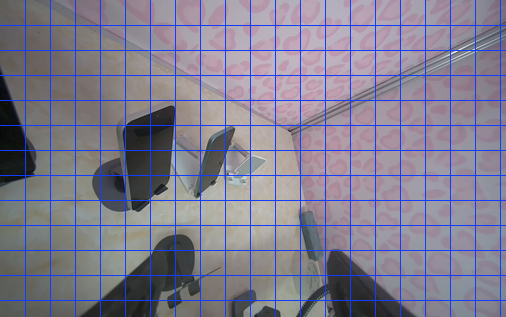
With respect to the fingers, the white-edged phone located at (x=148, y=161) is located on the left.
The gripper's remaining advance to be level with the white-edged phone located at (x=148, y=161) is 0.136m.
